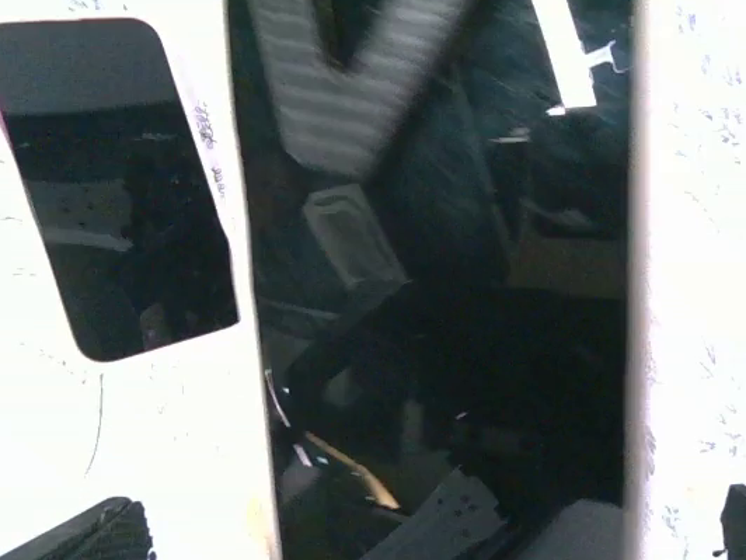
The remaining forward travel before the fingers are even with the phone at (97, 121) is 19.1 centimeters.
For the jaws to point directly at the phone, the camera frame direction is up.
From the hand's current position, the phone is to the left.
